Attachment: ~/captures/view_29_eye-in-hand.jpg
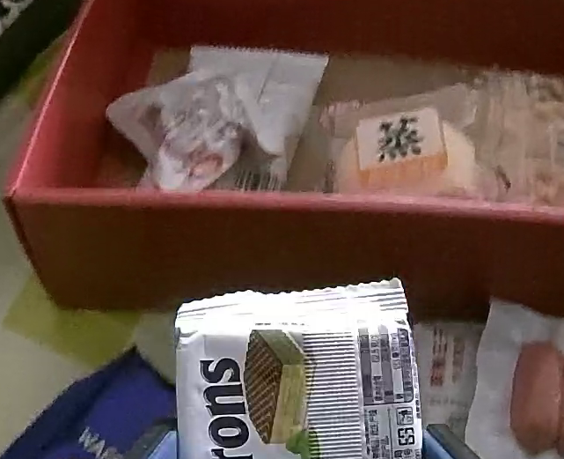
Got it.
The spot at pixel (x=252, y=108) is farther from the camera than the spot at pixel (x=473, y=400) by 7 cm.
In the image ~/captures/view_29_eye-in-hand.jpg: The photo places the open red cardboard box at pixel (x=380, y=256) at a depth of 23 cm.
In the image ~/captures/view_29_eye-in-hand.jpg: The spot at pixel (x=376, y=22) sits 35 cm from the camera.
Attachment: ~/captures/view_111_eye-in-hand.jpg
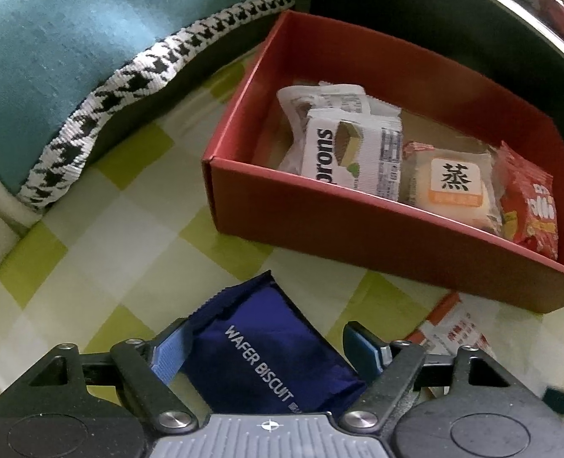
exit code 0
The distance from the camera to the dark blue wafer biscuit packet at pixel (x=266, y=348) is 16 cm.
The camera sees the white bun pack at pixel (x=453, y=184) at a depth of 17 cm.
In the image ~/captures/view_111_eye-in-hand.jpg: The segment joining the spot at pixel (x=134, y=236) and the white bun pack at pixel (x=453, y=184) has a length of 20 cm.
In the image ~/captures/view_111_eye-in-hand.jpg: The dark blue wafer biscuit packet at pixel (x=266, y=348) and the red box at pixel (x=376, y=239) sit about 8 cm from each other.
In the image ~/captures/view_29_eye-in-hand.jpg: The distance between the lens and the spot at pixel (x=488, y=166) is 25 cm.
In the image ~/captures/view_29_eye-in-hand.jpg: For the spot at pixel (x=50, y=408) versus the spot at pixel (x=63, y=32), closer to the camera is the spot at pixel (x=50, y=408).
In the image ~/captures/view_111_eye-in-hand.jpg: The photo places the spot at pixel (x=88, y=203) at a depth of 19 cm.
